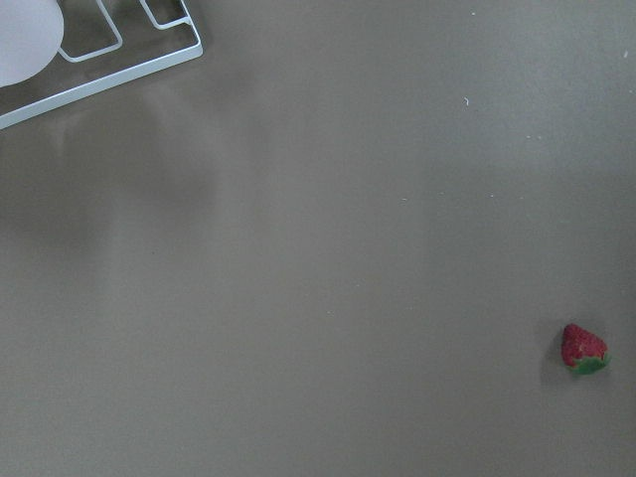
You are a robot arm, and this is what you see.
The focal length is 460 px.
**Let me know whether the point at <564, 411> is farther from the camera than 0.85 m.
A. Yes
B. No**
B

